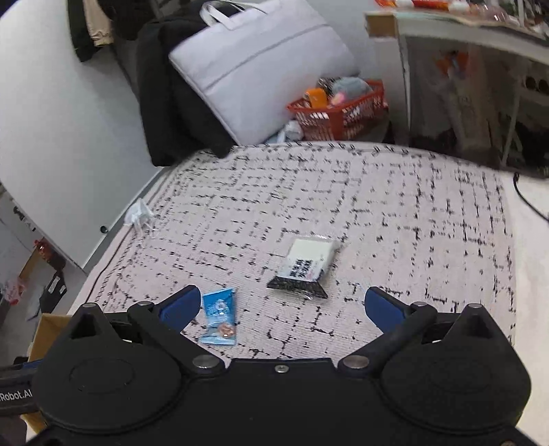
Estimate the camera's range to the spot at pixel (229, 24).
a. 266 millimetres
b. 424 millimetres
b
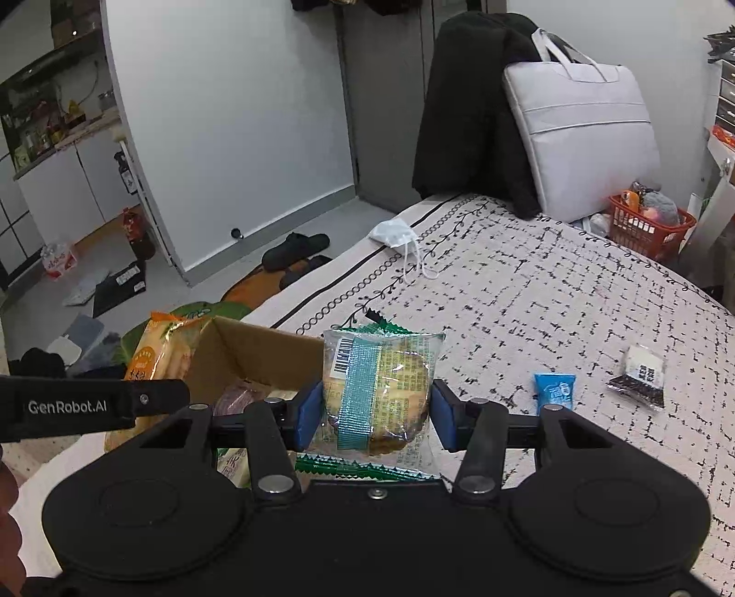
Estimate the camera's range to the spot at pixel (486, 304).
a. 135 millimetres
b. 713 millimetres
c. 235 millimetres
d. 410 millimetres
d
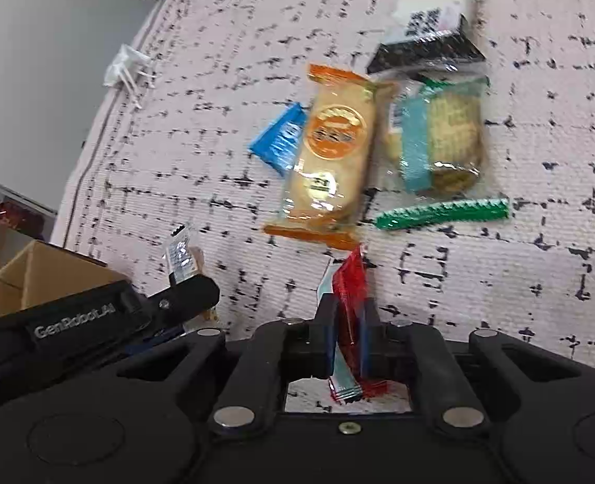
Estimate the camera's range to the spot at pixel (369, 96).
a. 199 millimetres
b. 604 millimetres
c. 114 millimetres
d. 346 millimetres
a
